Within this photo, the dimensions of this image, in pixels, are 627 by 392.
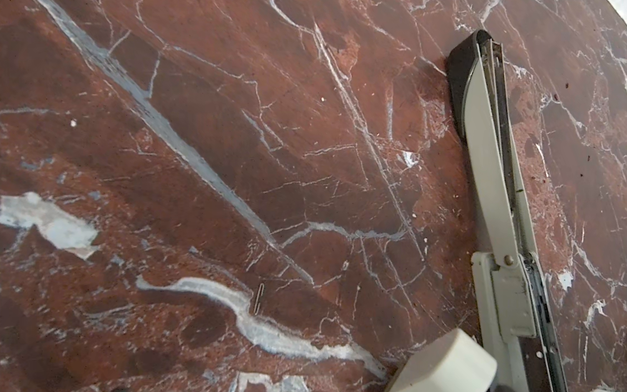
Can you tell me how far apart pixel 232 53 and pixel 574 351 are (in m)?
0.309

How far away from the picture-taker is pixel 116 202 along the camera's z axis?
0.143m

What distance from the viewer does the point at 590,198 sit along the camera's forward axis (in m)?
0.343

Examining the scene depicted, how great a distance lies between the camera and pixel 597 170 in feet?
1.184

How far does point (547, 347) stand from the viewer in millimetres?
216

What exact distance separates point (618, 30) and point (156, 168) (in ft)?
1.888

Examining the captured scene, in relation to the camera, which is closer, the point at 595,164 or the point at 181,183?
the point at 181,183

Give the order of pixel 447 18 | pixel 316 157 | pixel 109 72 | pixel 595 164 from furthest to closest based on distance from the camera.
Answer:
pixel 595 164, pixel 447 18, pixel 316 157, pixel 109 72

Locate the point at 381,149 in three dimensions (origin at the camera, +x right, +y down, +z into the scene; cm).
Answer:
(4.0, -2.5, 22.0)

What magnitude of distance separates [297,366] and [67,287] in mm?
97

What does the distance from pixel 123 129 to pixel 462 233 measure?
20.2 cm

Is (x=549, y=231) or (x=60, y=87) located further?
(x=549, y=231)

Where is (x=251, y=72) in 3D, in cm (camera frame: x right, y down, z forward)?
(-3.1, -5.7, 18.5)

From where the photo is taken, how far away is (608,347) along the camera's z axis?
0.308 meters

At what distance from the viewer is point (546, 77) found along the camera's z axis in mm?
345

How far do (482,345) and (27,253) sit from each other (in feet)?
0.779

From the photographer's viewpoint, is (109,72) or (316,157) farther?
(316,157)

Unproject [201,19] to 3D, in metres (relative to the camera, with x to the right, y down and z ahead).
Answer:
(-0.053, -0.078, 0.177)

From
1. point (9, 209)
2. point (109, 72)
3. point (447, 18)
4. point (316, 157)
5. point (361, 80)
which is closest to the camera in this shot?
point (9, 209)

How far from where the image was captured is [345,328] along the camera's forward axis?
18.4 centimetres

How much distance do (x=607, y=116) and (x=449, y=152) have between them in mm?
272

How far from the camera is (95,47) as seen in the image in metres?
0.150

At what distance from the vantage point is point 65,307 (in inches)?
5.07
